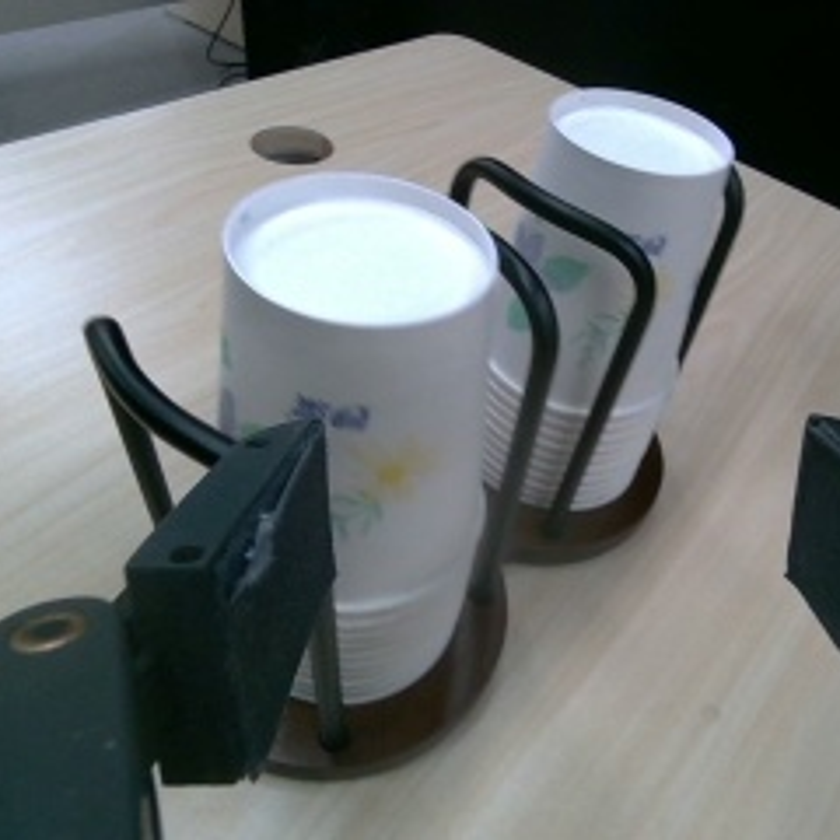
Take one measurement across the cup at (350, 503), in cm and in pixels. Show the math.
Actual size ≈ 13.5 cm
Opposite edges: (344, 691), (363, 176)
Size in pixels = √((363 - 344)² + (691 - 176)²) = 515 px
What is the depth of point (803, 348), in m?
0.40
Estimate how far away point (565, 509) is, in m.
0.26
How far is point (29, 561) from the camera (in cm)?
24.3
